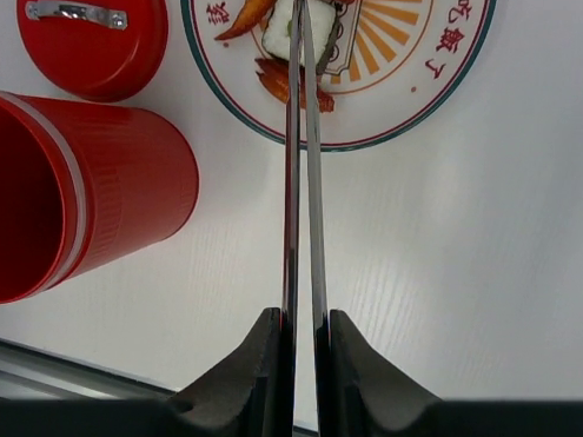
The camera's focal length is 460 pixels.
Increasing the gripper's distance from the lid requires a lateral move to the right.
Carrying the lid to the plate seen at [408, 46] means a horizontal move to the right in the frame.
